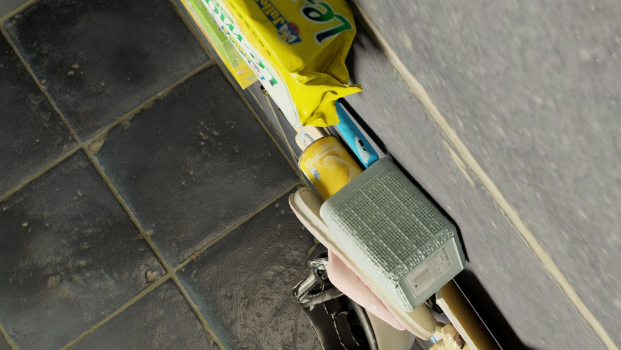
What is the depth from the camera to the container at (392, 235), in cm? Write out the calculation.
Opposite edges: (347, 183), (442, 287)
Real size parallel to the image plane ≈ 13.6 cm
Size in the image = sqrt((442 - 347)^2 + (287 - 183)^2) = 141 px
Focal length ≈ 540 px
Depth = focal length * real size / size in the image = 540 * 13.6 / 141 = 52.1 cm
